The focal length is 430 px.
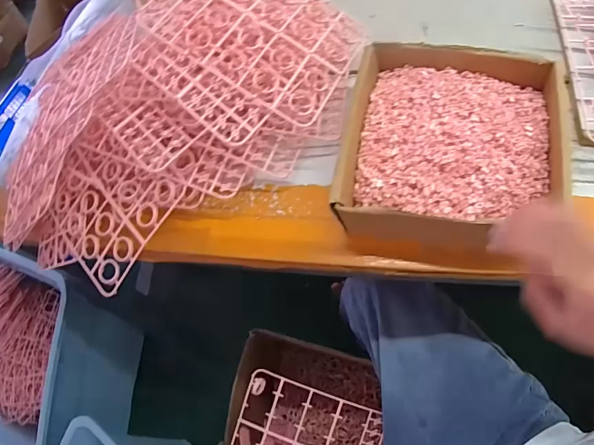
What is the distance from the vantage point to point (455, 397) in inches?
18.26

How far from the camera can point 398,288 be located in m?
0.573

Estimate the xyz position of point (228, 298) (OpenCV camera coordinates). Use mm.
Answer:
(-276, 291, 1633)

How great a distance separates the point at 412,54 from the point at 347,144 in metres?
0.140

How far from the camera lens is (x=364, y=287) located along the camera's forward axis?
23.49 inches

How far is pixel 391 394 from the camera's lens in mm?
513

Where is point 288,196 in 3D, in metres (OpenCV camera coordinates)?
(-0.009, -0.029, 0.476)

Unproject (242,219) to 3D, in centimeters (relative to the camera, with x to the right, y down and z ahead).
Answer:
(-6.2, -0.3, 48.2)

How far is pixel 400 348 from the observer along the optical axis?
52.5 centimetres

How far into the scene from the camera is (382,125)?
42.3cm

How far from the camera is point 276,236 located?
0.464 meters

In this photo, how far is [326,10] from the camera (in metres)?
0.470

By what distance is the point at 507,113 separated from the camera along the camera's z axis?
394 mm
